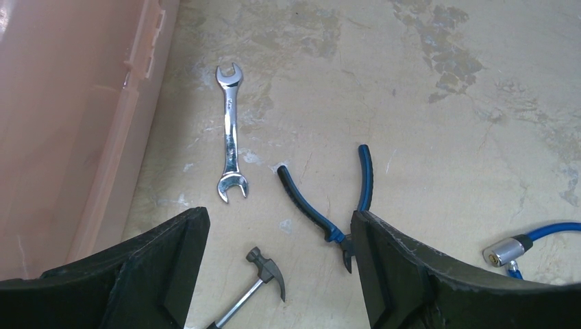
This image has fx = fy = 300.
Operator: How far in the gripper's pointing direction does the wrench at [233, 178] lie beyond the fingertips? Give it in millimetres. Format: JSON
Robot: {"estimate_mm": 140}
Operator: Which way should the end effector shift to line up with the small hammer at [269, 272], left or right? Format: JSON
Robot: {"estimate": "left"}
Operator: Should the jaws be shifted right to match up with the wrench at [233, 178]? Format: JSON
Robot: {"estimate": false}
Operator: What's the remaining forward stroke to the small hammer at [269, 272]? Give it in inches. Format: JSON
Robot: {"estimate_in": 1.9}
